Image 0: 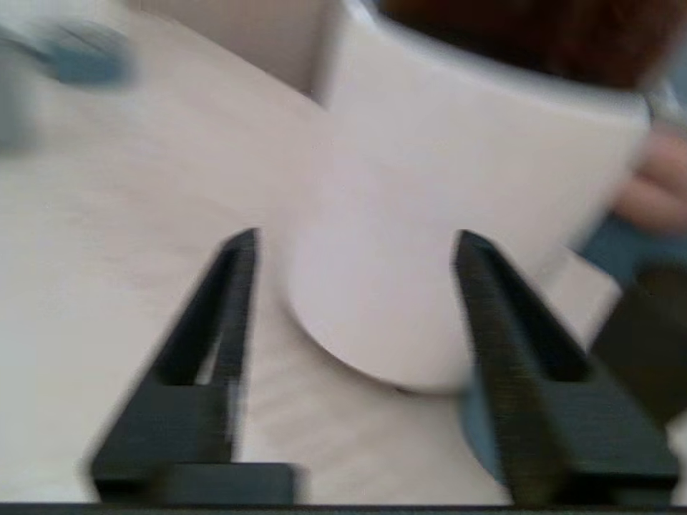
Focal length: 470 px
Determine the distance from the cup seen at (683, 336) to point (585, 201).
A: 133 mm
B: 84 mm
B
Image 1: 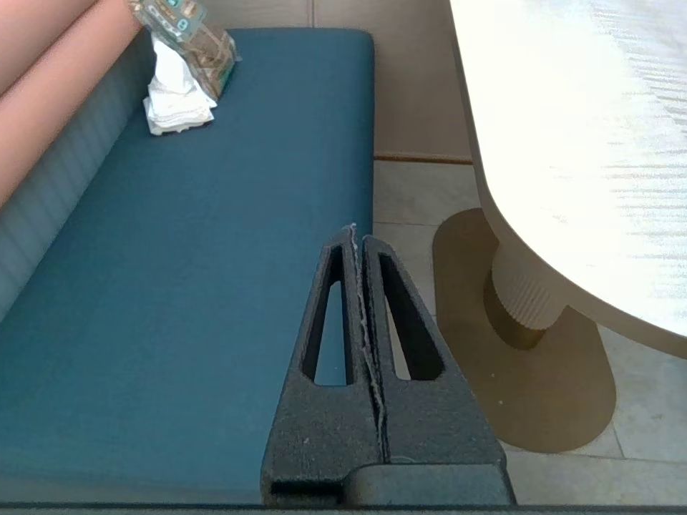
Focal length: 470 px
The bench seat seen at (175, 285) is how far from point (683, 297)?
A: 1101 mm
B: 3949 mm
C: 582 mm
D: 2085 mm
C
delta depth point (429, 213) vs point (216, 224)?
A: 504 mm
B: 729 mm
B
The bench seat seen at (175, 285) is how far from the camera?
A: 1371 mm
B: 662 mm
B
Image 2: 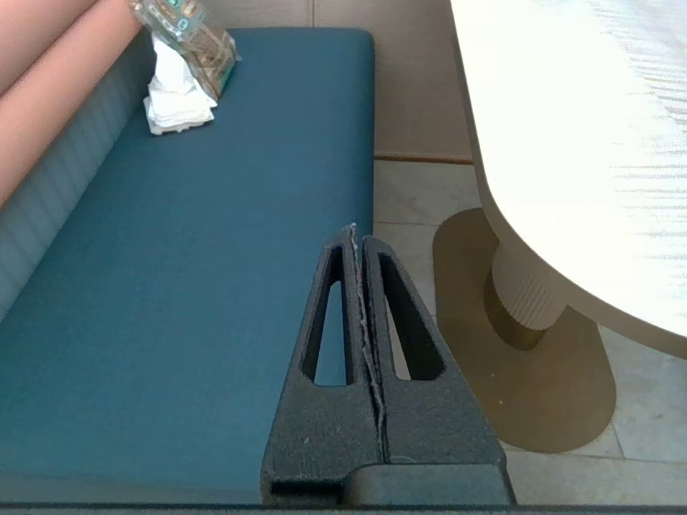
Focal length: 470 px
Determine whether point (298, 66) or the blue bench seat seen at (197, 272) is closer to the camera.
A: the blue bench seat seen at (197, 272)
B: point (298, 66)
A
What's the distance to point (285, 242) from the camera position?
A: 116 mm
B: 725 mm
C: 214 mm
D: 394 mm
B
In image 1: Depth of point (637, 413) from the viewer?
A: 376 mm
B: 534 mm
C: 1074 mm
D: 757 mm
C
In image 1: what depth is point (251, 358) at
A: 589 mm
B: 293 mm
A
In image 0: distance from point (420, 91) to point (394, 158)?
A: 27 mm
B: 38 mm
B
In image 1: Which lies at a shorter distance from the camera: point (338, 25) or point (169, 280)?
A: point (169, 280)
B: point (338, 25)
A
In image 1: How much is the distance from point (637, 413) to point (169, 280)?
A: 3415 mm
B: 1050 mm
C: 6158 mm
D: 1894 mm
B
